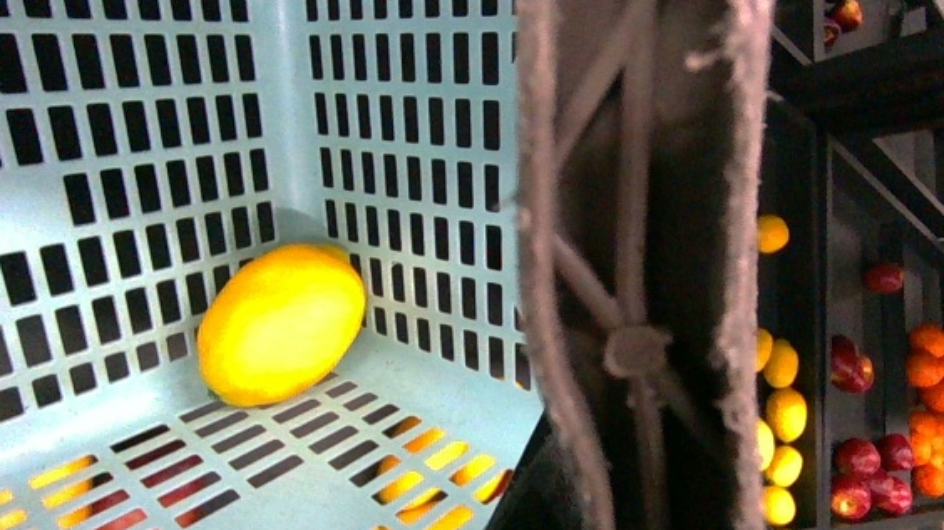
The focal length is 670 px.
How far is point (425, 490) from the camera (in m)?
0.26
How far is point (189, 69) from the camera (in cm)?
28.2
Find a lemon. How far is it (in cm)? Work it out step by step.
Location: (280, 323)
Endpoints: (215, 391), (349, 258)
Apparent size = √((349 − 215)² + (391 − 258)²) = 189 px
Actual size ≈ 8.3 cm
Depth = focal length × actual size / apparent size = 670 × 8.3 / 189 = 29.4 cm
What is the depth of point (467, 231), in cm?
27.7
